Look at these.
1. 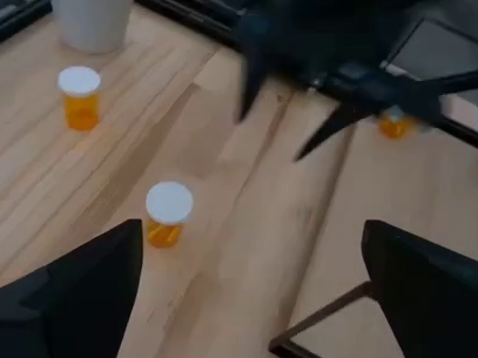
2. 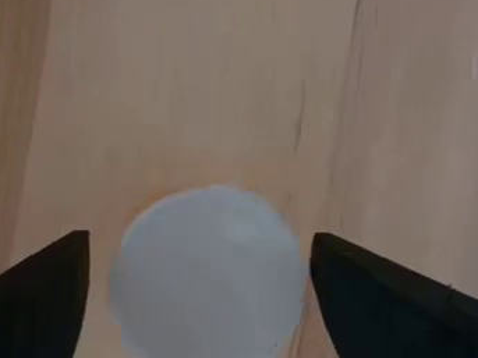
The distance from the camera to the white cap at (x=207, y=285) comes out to 4 inches.
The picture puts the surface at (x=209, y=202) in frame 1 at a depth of 18 inches.
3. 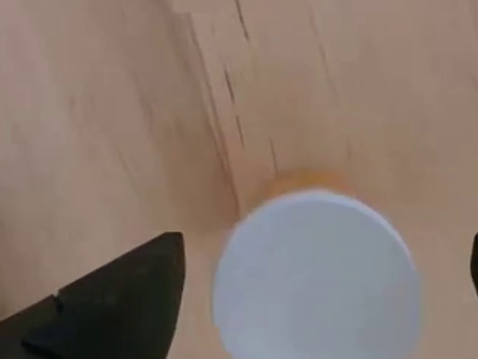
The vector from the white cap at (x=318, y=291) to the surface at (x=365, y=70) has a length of 3 inches.
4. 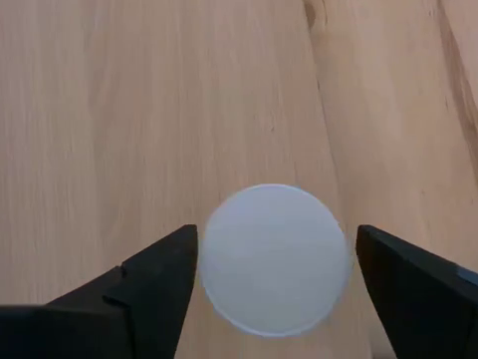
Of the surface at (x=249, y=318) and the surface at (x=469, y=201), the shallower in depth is the surface at (x=249, y=318).
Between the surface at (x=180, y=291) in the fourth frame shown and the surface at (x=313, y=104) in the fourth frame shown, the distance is 5 inches.
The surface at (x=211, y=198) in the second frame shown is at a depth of 4 inches.
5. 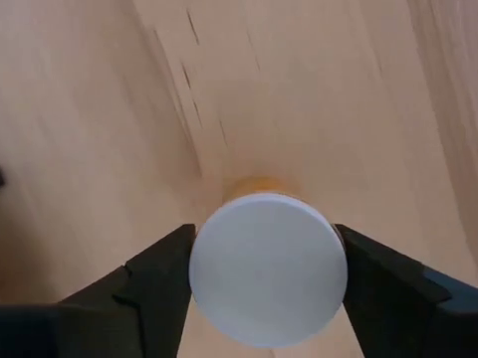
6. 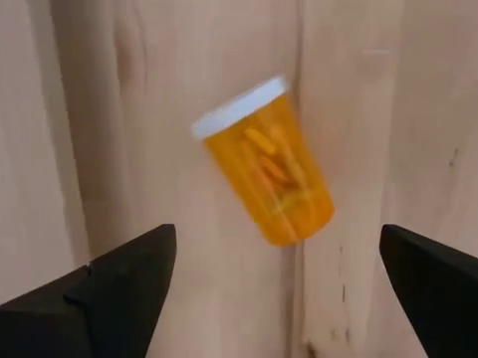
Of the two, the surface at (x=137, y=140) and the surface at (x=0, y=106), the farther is the surface at (x=137, y=140).
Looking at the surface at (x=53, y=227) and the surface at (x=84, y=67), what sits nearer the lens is the surface at (x=53, y=227).
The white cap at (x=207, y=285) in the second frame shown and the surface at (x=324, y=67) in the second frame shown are 4 inches apart.
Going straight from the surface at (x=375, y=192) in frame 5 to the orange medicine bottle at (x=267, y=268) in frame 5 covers 4 inches.
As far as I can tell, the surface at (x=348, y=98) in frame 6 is 6 inches from the camera.
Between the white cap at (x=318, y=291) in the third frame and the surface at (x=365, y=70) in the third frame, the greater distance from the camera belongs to the surface at (x=365, y=70) in the third frame.
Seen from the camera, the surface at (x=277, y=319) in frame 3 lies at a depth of 4 inches.
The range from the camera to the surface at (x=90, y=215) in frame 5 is 6 inches.
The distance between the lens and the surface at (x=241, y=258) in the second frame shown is 4 inches.
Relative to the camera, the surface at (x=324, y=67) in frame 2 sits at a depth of 7 inches.
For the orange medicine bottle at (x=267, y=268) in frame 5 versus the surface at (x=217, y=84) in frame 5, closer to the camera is the orange medicine bottle at (x=267, y=268) in frame 5.
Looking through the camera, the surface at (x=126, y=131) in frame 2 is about 6 inches away.
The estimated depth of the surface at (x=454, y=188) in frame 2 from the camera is 7 inches.
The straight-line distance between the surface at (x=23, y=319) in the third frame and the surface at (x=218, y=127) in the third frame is 4 inches.
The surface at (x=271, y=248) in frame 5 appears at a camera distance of 3 inches.
